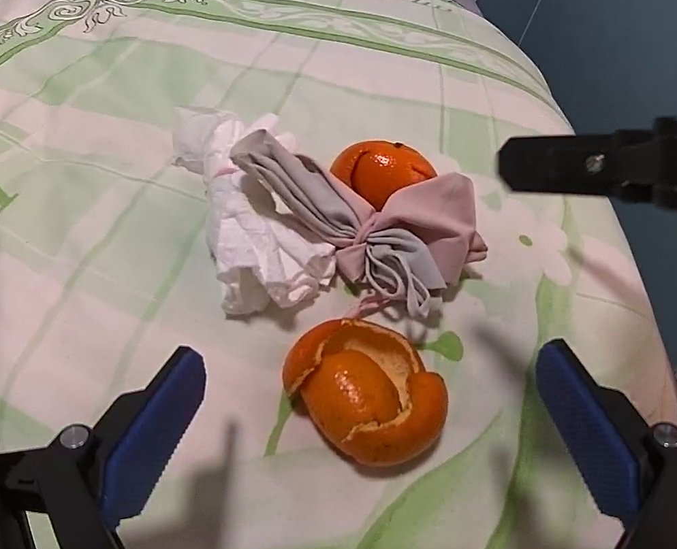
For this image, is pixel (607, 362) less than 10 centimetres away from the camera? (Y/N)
N.
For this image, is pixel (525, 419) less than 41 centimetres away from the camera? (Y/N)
Y.
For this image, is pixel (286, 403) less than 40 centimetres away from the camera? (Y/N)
Y.
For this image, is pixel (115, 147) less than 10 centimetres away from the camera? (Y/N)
N.
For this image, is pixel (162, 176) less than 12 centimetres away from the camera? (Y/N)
N.
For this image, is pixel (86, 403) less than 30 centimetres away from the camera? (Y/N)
Y.
